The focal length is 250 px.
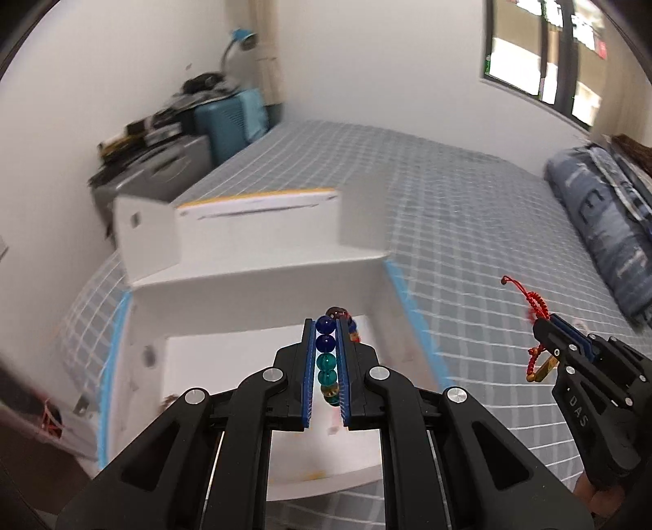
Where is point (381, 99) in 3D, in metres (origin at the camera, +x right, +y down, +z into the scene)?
(0.268, -0.784, 0.959)

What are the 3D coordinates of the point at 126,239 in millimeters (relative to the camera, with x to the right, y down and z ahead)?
(-262, -37, 255)

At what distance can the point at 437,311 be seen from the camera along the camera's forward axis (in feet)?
1.286

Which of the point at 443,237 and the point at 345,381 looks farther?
the point at 443,237

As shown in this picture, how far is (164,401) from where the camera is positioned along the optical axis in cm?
25.5

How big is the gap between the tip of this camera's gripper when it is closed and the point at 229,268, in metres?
0.183

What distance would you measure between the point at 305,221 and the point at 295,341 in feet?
0.827

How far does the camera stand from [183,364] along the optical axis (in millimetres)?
303

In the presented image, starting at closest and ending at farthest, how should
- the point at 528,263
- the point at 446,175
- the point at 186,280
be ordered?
the point at 186,280 → the point at 528,263 → the point at 446,175

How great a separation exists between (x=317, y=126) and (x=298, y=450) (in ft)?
3.966

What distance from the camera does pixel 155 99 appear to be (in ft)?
2.212

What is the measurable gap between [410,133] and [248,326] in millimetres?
1124

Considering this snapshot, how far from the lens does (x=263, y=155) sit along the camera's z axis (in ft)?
2.858

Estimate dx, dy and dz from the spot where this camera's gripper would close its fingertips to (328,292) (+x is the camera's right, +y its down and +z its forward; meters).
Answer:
(0.006, -0.003, 0.195)

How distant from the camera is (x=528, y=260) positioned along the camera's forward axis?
1.690 feet

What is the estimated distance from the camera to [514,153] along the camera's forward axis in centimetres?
87.0

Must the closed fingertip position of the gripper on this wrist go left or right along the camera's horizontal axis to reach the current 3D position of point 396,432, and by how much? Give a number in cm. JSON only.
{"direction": "right", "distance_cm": 1.8}

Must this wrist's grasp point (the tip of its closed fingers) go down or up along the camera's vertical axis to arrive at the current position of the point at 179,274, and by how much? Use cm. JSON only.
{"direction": "up", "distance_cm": 2.7}

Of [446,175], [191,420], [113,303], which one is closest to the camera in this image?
[191,420]

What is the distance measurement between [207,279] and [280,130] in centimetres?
101.6

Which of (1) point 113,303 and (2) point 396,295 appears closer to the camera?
(2) point 396,295

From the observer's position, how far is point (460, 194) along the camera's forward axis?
2.441ft

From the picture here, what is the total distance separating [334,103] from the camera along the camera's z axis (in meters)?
1.039

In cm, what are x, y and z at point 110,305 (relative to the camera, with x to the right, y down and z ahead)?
(-41.4, 7.4, 35.0)

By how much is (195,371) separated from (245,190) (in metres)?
0.556

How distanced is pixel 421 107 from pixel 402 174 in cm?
45.1

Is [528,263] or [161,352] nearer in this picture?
[161,352]
